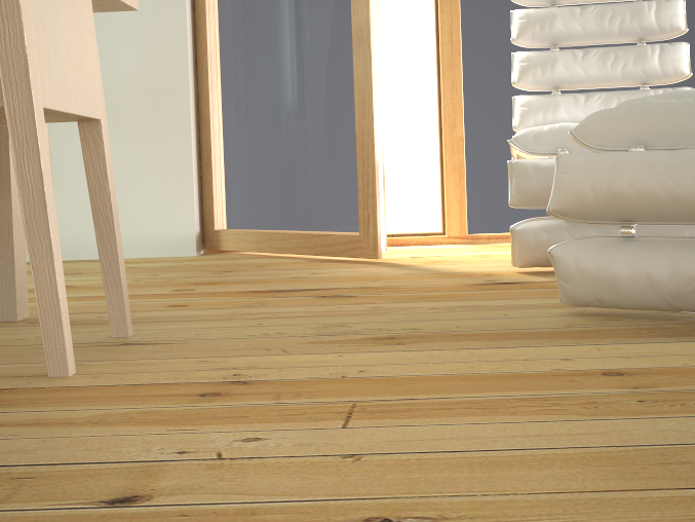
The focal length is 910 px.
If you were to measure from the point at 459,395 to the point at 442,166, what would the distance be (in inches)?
95.6

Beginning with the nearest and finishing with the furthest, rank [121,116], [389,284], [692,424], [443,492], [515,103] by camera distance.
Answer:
[443,492] → [692,424] → [389,284] → [515,103] → [121,116]

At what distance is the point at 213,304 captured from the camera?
203 centimetres

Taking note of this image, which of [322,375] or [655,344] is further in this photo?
[655,344]

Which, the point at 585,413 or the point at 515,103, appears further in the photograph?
the point at 515,103

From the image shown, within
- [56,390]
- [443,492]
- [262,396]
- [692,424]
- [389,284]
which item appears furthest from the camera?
[389,284]

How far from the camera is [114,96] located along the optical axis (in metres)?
3.32

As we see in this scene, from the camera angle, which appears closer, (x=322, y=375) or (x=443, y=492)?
(x=443, y=492)

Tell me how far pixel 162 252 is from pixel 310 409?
238 cm

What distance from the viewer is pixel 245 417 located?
1059 millimetres

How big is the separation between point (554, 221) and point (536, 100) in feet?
2.24

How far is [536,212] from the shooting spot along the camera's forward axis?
3.46 meters

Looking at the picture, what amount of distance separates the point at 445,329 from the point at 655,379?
0.49 metres

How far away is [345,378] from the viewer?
1.24 metres

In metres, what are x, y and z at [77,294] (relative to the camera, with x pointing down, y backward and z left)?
(0.08, -2.31, 0.68)

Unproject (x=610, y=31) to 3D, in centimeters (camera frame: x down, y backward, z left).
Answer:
(-75, -293, -86)

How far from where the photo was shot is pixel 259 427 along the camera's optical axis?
101 cm

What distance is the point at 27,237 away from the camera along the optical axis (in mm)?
1303

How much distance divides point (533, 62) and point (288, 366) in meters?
1.93

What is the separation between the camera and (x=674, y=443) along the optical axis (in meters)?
0.90

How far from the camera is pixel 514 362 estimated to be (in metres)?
1.30

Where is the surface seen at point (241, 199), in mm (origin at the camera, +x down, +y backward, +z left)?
(-223, -3306, 384)

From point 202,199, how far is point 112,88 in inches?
20.8
